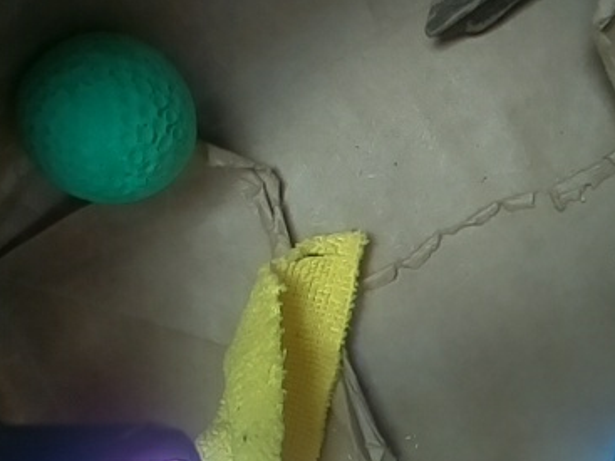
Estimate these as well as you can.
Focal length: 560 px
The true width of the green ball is 3.7 centimeters.
